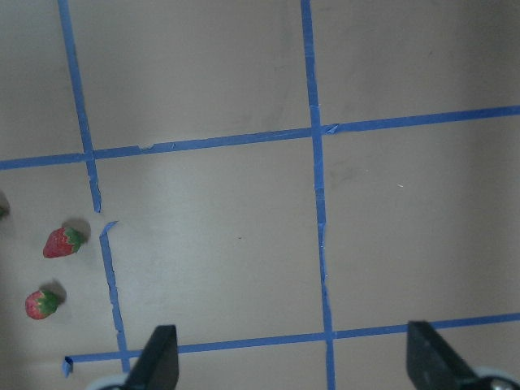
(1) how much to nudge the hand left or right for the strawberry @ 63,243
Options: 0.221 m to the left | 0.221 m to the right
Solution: 0.221 m to the left
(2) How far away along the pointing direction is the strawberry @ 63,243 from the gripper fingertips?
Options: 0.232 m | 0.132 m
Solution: 0.232 m
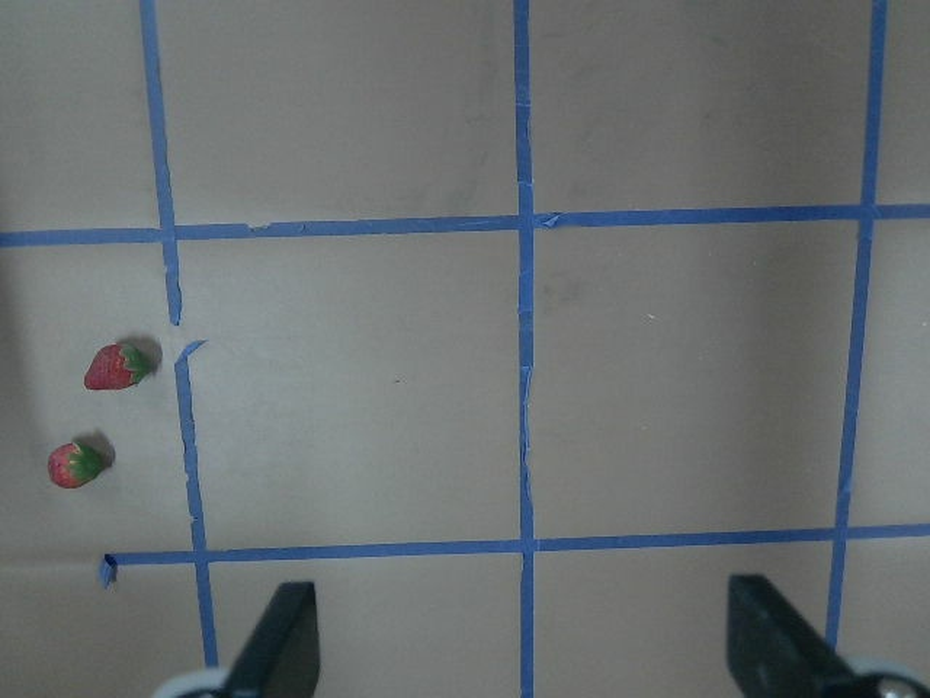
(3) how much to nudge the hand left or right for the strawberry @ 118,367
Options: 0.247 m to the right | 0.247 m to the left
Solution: 0.247 m to the left
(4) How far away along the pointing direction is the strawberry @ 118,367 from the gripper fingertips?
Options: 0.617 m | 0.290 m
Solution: 0.290 m
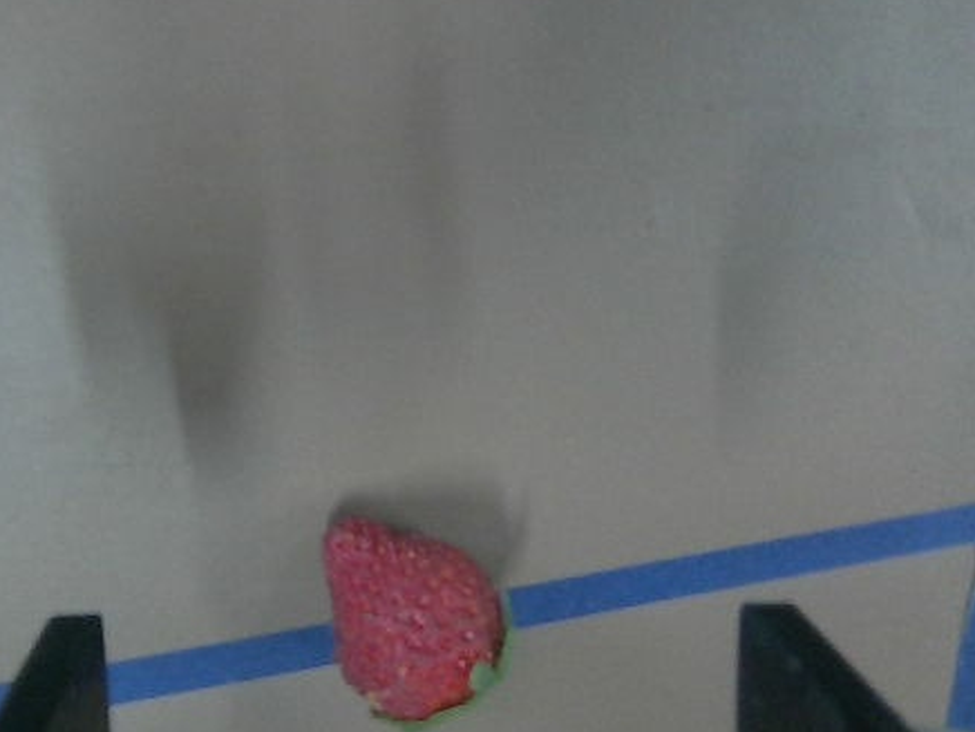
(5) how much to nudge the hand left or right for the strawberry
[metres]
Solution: 0.002 m to the right
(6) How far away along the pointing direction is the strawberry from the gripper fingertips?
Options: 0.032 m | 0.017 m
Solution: 0.017 m
